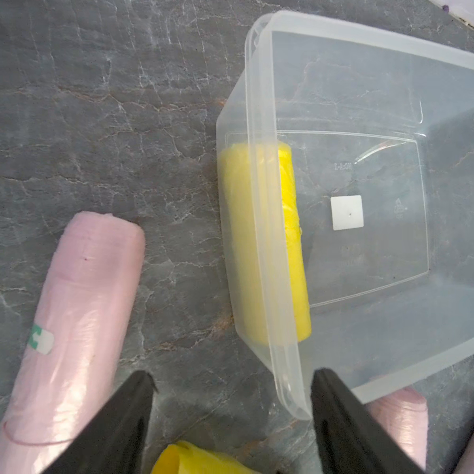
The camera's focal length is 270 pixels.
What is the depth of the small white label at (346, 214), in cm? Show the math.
Physical size: about 3.1 cm
Edges: (345, 196), (348, 228)
Size in pixels = sqrt((348 - 345)^2 + (228 - 196)^2) = 32 px
Depth = focal length * physical size / size in pixels = 270 * 3.1 / 32 = 26.2 cm
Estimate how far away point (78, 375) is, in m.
0.133
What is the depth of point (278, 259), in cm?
12.4
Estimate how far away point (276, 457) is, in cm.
23.1
